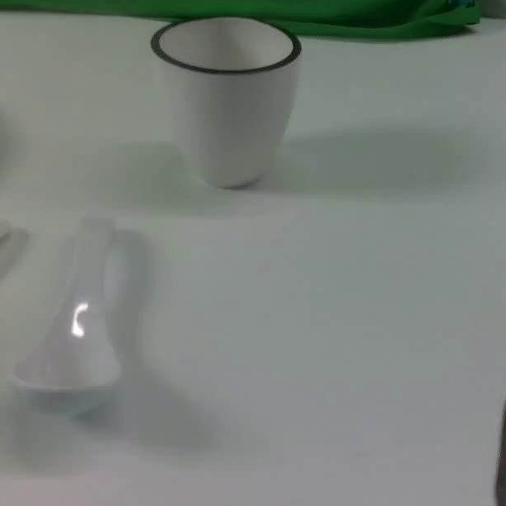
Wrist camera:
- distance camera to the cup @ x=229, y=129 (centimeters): 39
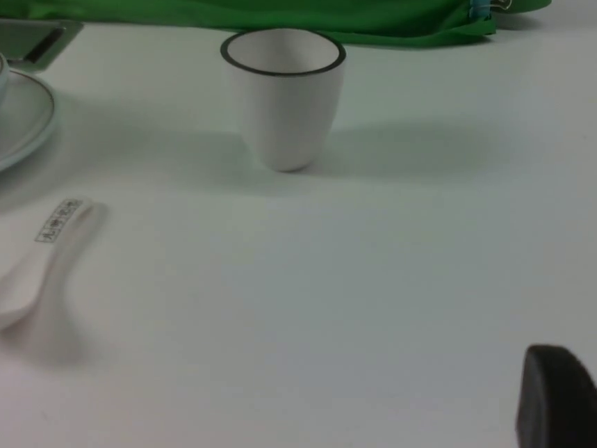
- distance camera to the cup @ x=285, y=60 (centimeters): 42
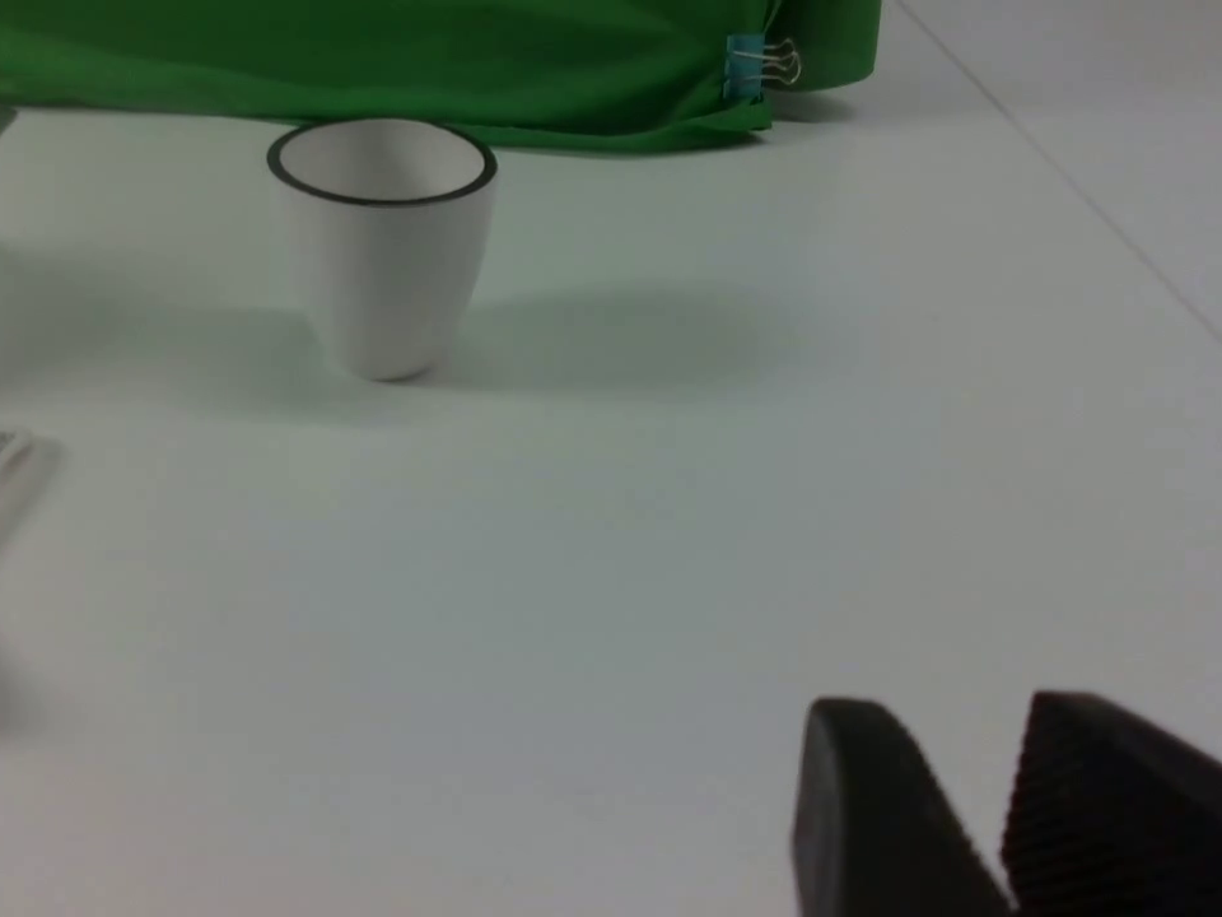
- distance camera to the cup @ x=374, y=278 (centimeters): 38
